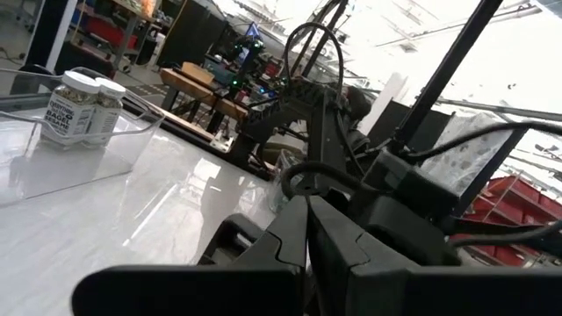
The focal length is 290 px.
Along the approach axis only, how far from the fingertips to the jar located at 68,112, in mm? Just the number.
308

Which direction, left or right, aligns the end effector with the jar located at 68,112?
left

